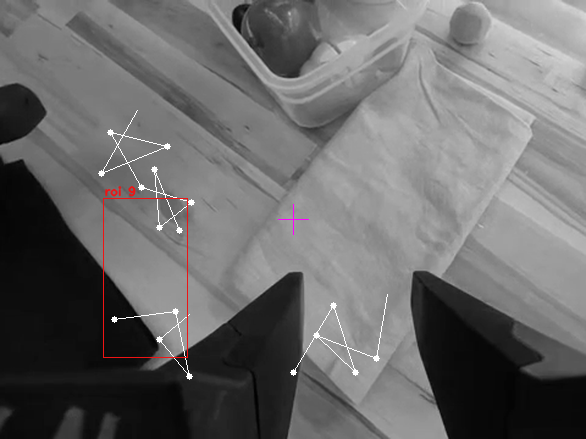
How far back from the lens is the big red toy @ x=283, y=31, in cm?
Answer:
About 28.6cm
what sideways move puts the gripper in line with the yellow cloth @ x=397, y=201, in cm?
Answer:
Right by 4.0cm
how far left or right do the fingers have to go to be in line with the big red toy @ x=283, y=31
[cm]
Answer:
Left by 4.2cm
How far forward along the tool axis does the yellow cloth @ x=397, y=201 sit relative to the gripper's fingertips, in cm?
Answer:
About 17.4cm
